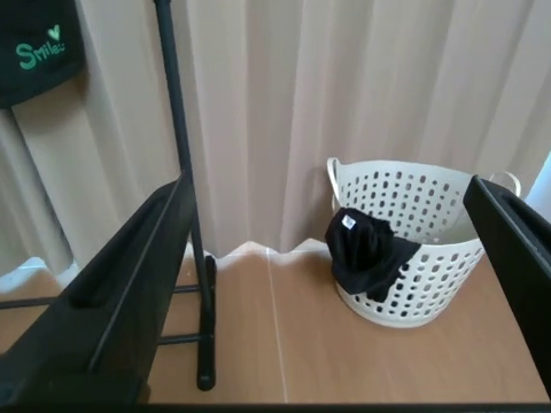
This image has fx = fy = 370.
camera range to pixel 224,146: 38.6 in
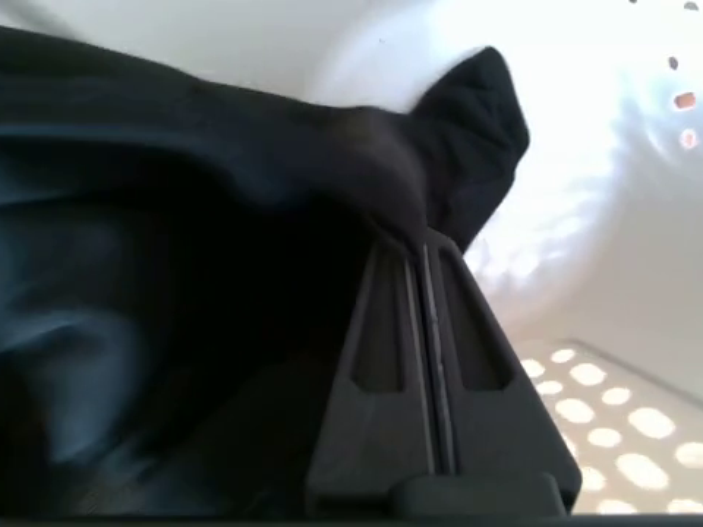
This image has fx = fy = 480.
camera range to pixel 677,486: 8.9 in
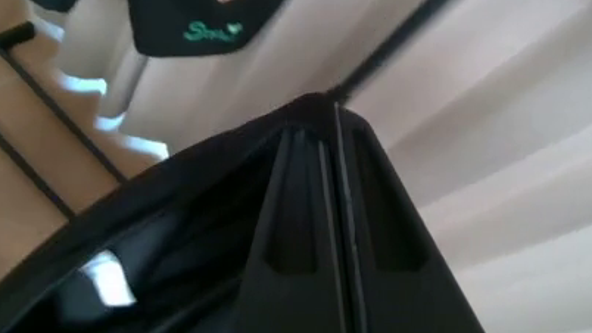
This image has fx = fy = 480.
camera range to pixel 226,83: 41.2 in
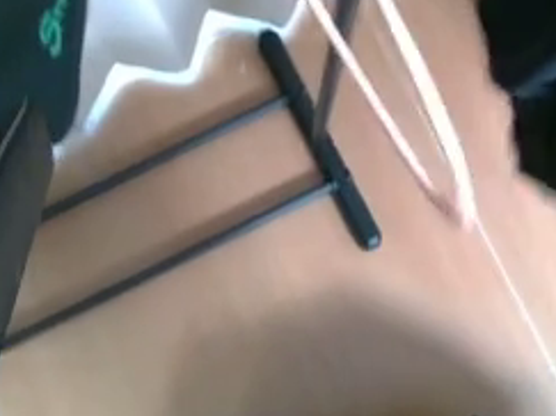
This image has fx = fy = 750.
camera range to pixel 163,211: 49.9 in
